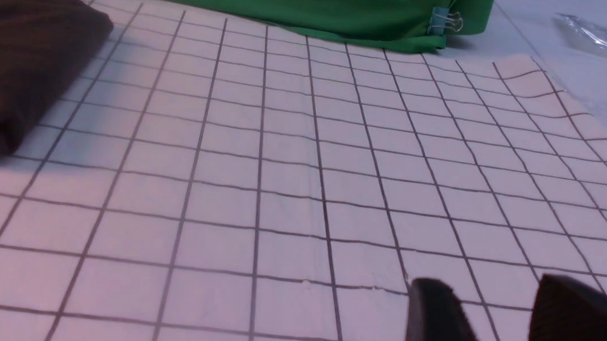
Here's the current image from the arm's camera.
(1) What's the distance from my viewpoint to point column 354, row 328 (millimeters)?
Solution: Approximately 280 millimeters.
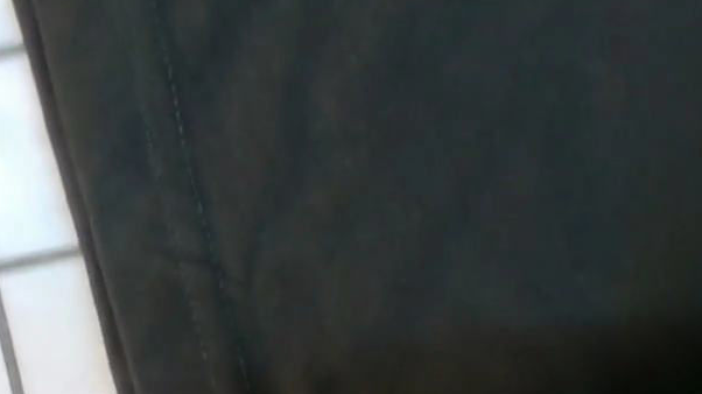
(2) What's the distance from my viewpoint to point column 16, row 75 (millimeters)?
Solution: Approximately 191 millimeters.
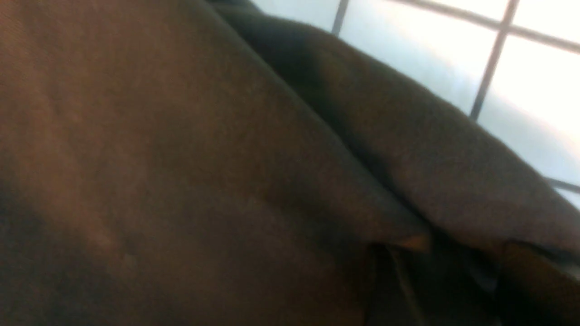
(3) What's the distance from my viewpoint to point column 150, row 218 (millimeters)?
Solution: Approximately 123 millimeters.
